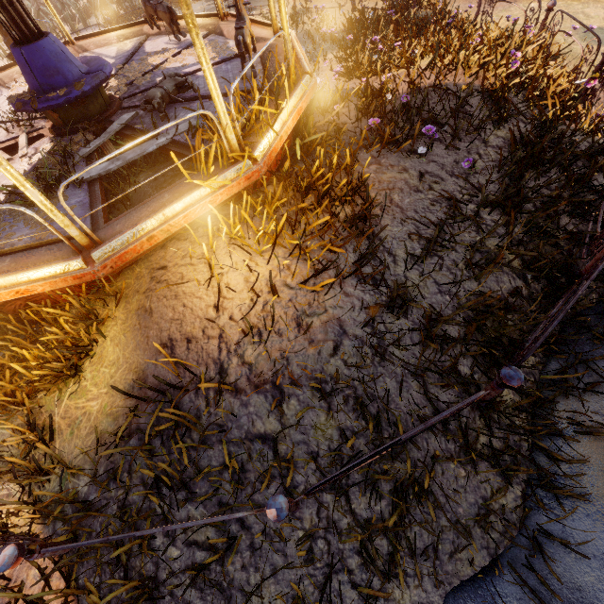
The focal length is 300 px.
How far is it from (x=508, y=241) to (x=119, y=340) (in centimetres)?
457

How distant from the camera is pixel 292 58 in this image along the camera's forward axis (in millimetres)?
4270

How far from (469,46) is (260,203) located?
17.2ft

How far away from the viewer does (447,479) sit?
112 inches

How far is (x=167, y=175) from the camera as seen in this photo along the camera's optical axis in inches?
185

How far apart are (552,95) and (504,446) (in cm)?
619

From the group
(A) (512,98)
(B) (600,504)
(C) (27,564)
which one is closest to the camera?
(C) (27,564)

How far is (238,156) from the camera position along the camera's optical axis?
356cm

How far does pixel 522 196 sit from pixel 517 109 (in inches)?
90.0

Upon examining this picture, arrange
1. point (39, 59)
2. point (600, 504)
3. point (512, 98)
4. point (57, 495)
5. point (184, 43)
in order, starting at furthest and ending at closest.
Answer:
point (184, 43), point (512, 98), point (39, 59), point (600, 504), point (57, 495)

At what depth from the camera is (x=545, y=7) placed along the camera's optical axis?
7.56m

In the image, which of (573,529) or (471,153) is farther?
(471,153)

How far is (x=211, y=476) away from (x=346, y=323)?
6.14ft

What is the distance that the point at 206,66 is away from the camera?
2.83m

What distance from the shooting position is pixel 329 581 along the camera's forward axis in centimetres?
240

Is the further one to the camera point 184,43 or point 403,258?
point 184,43

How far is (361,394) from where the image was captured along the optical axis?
2.85 m

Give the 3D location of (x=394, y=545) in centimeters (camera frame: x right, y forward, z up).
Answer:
(84, 274, -222)

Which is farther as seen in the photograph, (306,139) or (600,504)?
(306,139)

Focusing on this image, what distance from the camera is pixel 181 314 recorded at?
3.15 meters

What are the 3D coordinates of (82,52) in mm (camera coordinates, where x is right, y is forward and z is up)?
(-5083, 6996, 5783)

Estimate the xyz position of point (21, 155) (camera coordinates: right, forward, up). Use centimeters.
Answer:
(-432, 465, 226)

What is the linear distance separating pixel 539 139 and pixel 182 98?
5441 mm
